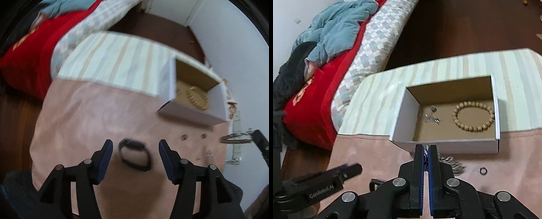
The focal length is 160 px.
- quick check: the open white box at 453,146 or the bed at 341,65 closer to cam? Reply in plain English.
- Should be the open white box.
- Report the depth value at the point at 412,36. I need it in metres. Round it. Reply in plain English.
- That's 1.48 m.
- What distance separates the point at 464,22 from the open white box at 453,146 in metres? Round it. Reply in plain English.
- Best guess: 1.37 m.
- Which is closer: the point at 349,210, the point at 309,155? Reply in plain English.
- It looks like the point at 349,210 is nearer.
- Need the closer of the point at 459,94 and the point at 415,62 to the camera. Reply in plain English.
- Should be the point at 459,94.
